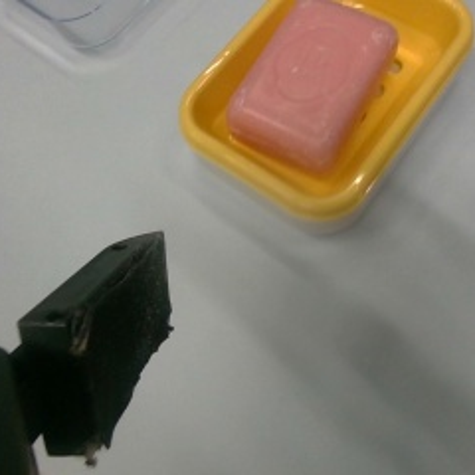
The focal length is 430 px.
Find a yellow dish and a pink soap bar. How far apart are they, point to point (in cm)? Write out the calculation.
Yellow dish: pixel (321, 198), depth ≈ 17.2 cm
Pink soap bar: pixel (303, 94), depth ≈ 18.3 cm
Offset across the image ≈ 4.6 cm
Depth offset = 18.3 − 17.2 = 1.1 cm
Distance = √(offset across the image² + depth offset²) = √(4.6² + 1.1²) = 4.7 cm
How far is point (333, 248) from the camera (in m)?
0.205
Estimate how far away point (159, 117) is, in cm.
23.3
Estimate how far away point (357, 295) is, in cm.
19.7
